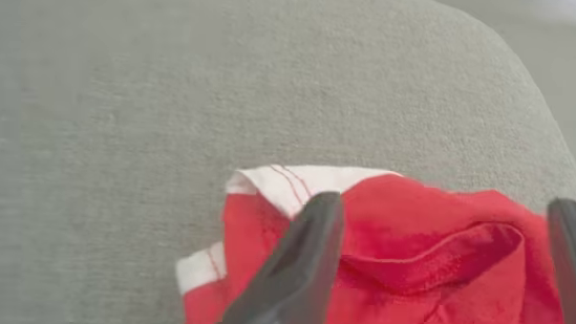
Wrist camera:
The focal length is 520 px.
measured depth of pixel (277, 24) (m): 0.328
depth to pixel (239, 15) (m): 0.326
pixel (173, 210) z distance from camera (m): 0.235
